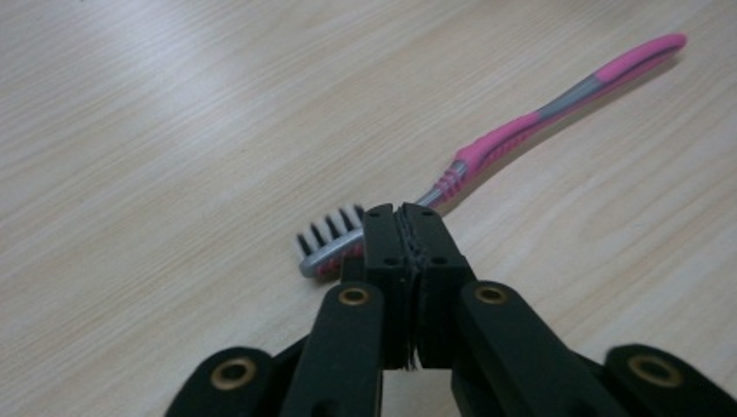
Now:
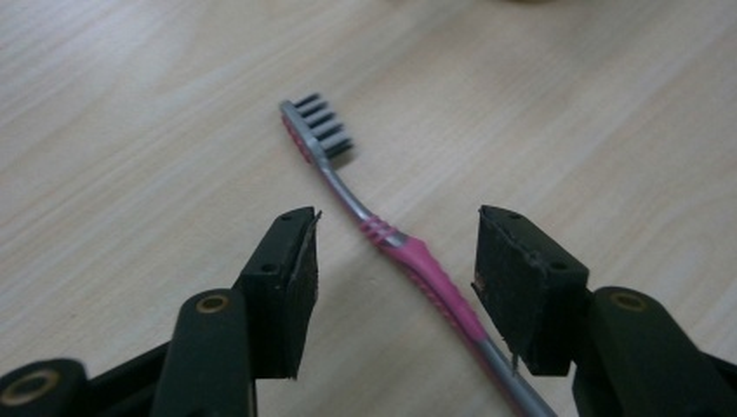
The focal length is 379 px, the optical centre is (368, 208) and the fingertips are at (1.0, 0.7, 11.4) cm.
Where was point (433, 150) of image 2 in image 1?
[515, 49]
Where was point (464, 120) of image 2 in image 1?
[542, 30]
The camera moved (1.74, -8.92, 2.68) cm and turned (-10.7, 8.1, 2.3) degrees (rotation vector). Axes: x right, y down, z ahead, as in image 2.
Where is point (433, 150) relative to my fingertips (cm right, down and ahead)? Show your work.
Match in image 1: (515, 49)
Lens distortion: small
Corrected for the turn = (515, 49) rotated by (10.7, -8.1, -2.3) degrees = (460, -38)
Disparity in y = -38 - 150 = -188 px
Pixels from centre = -38 - 208 = -246 px
Depth = (focal length * move down - pixels from centre * move ahead) / disparity = (379 * (-8.92) - (-246) * 2.68) / (-188) = (-3380.68 - (-659.28)) / (-188) = -2721.4 / (-188) = 14.5 cm
Right of the camera = (x - centre x) * depth / focal length = (433 - 368) * 14.5 / 379 = 2.5 cm
Down from the camera = (y - centre y) * depth / focal length = (150 - 208) * 14.5 / 379 = -2.2 cm
Offset = (right, down, depth) - fingertips = (2.5, -2.2, 14.5) - (1.0, 0.7, 11.4) = (1.5, -2.9, 3.1) cm
Would closing now pinch that exact spot? no
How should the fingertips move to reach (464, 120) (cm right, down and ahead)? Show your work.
Match in image 1: (542, 30)
Lens distortion: small
Corrected for the turn = (542, 30) rotated by (10.7, -8.1, -2.3) degrees = (487, -59)
Disparity in y = -59 - 120 = -179 px
Pixels from centre = -59 - 208 = -267 px
Depth = (focal length * move down - pixels from centre * move ahead) / disparity = (379 * (-8.92) - (-267) * 2.68) / (-179) = (-3380.68 - (-715.56)) / (-179) = -2665.12 / (-179) = 14.9 cm
Right of the camera = (x - centre x) * depth / focal length = (464 - 368) * 14.9 / 379 = 3.8 cm
Down from the camera = (y - centre y) * depth / focal length = (120 - 208) * 14.9 / 379 = -3.5 cm
Offset = (right, down, depth) - fingertips = (3.8, -3.5, 14.9) - (1.0, 0.7, 11.4) = (2.8, -4.2, 3.5) cm
Would closing now pinch that exact spot? no
